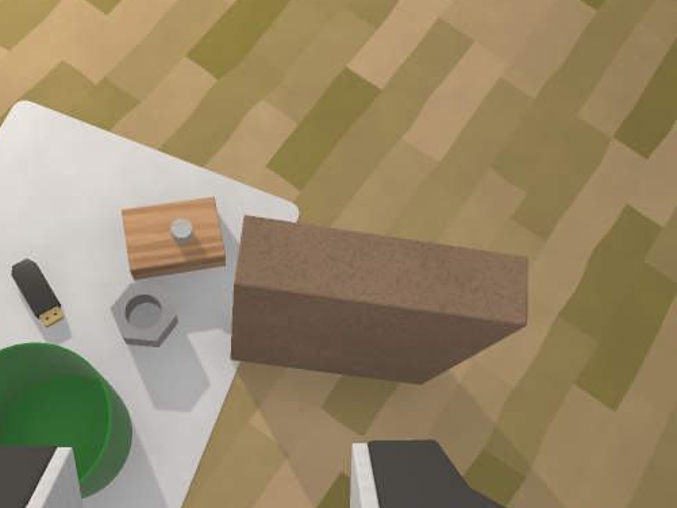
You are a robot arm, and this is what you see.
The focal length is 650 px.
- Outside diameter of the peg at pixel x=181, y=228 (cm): 1.4
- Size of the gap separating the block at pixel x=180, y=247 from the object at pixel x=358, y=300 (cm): 3.7
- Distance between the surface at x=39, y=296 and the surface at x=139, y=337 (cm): 7.7
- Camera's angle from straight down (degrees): 23
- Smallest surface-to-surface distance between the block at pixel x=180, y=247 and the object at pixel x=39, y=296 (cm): 5.2
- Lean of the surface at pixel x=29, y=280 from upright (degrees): 90
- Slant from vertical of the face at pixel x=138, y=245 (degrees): 90
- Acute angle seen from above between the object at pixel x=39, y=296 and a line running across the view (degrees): 55
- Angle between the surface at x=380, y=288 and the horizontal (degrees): 0
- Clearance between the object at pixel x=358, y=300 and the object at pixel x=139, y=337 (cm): 4.0
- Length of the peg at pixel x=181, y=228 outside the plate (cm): 0.9
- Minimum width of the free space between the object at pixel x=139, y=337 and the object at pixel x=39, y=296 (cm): 3.3
